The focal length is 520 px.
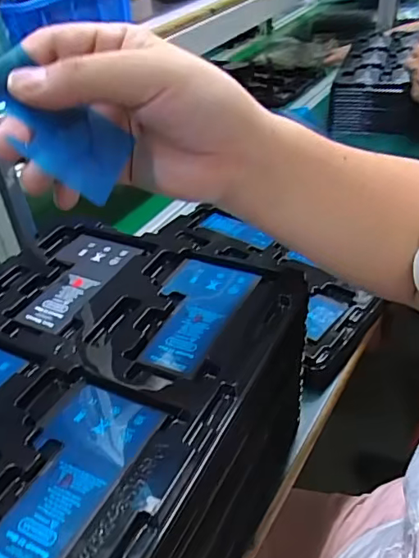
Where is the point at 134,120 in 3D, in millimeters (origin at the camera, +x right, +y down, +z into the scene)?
(-35, -73, 244)

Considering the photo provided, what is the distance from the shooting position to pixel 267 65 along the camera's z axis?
4.248ft

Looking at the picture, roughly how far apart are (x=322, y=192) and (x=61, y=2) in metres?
0.38

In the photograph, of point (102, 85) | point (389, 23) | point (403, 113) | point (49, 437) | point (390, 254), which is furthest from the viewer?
point (389, 23)

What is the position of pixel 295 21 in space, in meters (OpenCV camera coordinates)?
(0.234, -0.705, 1.485)

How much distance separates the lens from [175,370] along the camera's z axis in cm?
29.4

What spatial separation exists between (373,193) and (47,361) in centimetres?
21.8

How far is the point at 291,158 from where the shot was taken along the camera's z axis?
0.900 ft

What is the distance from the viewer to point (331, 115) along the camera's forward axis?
906mm

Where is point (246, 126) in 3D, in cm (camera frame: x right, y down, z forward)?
(1.7, -7.2, 25.2)

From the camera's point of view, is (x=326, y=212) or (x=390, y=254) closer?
(x=326, y=212)

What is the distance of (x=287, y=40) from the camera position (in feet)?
4.65

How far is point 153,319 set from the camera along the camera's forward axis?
1.076 ft

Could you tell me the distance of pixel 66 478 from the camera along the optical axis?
0.24 metres

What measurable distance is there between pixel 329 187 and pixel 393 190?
5.4 cm

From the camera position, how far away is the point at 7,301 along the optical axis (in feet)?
1.16

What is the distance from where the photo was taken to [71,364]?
0.30m

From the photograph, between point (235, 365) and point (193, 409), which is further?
point (235, 365)

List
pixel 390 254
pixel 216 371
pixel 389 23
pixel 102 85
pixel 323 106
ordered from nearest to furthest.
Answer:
1. pixel 102 85
2. pixel 216 371
3. pixel 390 254
4. pixel 323 106
5. pixel 389 23

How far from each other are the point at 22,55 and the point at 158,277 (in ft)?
0.56

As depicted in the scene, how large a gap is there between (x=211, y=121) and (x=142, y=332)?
0.452 ft

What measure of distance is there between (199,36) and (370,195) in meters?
0.51
